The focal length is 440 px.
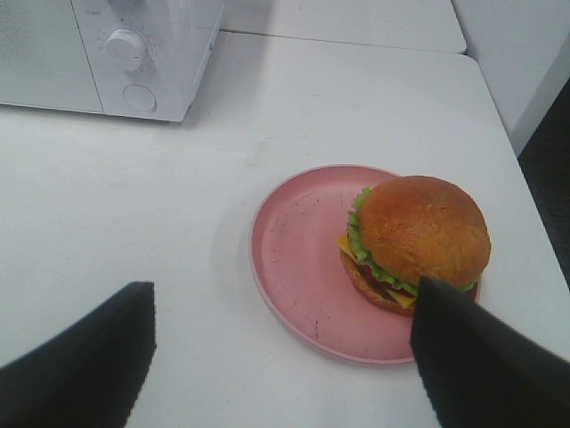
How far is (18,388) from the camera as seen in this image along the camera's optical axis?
69mm

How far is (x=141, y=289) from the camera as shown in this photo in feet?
0.35

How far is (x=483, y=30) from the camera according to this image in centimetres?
67.1

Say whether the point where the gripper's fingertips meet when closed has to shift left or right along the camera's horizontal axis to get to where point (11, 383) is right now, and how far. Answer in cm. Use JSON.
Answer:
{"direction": "left", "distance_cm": 4.3}

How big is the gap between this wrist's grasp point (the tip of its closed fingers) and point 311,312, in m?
0.27

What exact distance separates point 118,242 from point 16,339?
11.1 centimetres

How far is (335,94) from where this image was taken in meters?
0.60

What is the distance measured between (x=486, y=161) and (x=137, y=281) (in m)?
0.41

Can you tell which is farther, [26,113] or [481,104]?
[481,104]

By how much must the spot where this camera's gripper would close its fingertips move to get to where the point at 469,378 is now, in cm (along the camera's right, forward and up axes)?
(3.7, -3.0, -0.5)

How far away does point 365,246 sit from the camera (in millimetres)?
356

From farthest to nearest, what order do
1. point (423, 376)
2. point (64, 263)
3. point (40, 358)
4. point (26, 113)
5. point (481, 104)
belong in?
point (481, 104)
point (26, 113)
point (64, 263)
point (423, 376)
point (40, 358)

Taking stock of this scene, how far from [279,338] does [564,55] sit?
429 mm

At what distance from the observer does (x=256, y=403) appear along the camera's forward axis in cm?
33.4

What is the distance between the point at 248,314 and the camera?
1.251ft

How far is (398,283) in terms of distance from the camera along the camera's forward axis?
342mm

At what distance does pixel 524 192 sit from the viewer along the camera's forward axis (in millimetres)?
501

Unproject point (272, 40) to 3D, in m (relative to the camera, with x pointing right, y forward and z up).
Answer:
(-0.019, 0.687, 0.240)

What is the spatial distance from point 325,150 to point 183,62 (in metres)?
0.19

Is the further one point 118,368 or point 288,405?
point 288,405

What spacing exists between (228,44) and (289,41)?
0.305 feet

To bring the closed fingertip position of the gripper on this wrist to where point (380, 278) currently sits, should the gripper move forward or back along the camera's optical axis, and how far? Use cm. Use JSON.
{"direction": "forward", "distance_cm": 22.6}

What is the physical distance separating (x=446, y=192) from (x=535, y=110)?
29.2cm

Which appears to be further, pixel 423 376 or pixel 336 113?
pixel 336 113

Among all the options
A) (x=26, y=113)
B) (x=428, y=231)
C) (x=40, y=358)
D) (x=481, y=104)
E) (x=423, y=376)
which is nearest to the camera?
(x=40, y=358)

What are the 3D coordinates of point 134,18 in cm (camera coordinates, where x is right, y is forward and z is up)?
(-14.3, 42.7, 17.0)

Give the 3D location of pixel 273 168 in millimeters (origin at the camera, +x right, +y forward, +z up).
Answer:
(-13, 501, 31)
